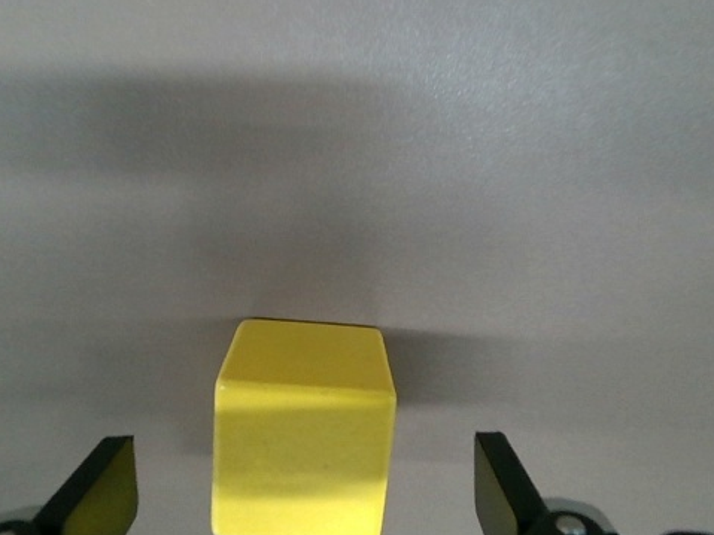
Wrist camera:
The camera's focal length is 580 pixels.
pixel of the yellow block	<304, 450>
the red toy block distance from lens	no red toy block in this image
